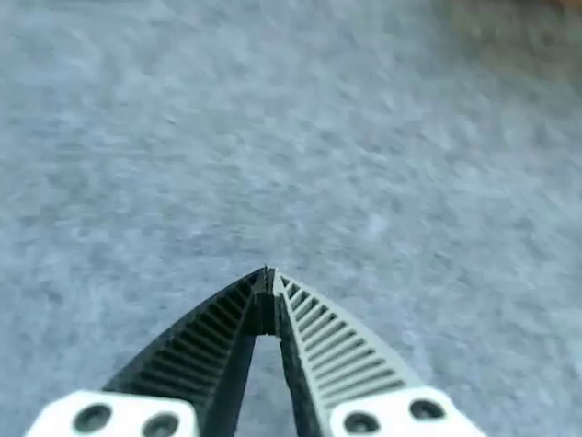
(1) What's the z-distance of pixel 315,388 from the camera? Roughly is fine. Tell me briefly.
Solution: Close to 8cm.
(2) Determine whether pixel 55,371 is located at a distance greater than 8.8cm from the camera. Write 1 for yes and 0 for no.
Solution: 1
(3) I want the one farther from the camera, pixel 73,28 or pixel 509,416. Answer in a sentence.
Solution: Pixel 73,28 is farther.
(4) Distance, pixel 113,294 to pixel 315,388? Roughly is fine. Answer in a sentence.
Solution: The distance is about 8cm.
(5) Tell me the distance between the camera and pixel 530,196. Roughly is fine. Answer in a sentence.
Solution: It's about 14cm away.
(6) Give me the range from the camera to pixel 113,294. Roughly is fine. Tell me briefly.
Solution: About 14cm from the camera.
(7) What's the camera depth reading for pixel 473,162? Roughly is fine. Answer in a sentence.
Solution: The depth is 14cm.
